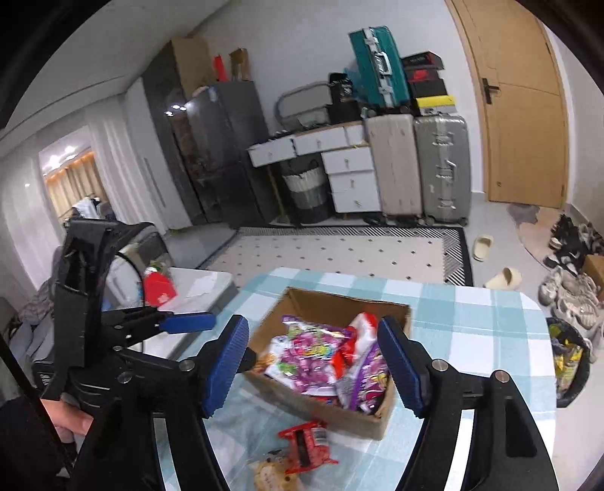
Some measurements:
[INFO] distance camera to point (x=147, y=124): 212.3 centimetres
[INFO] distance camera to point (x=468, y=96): 122.3 centimetres
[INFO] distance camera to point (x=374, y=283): 49.1 centimetres
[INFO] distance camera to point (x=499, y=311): 31.8 centimetres
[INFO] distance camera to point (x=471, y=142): 143.3 centimetres
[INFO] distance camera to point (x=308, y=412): 25.4 centimetres
